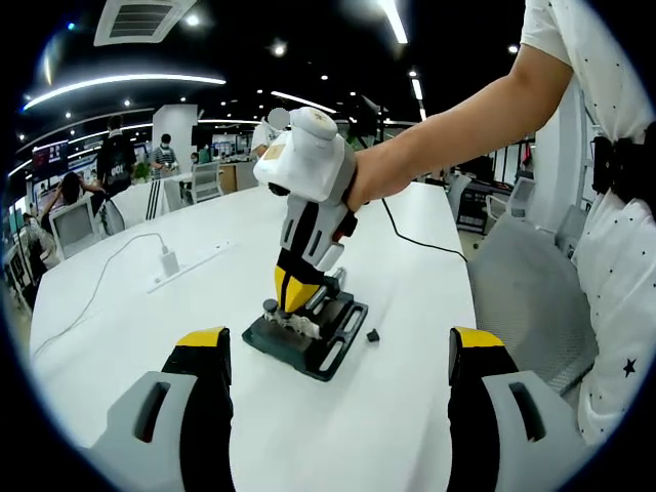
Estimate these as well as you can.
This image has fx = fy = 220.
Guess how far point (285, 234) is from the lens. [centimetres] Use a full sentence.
The distance between the camera and point (285, 234) comes out to 24.0cm.

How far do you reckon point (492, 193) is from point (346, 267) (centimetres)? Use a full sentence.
As the crow flies, point (492, 193) to point (346, 267) is 283.9cm.

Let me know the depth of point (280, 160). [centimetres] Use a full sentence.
The estimated depth of point (280, 160) from the camera is 16.0cm.

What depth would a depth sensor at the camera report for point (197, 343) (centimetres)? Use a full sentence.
By my estimate, point (197, 343) is 7.3cm from the camera.

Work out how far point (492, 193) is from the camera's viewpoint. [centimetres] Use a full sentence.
Point (492, 193) lies at roughly 229.9cm from the camera.

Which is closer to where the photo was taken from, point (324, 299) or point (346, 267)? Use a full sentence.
Between point (324, 299) and point (346, 267), the lens is nearest to point (324, 299).

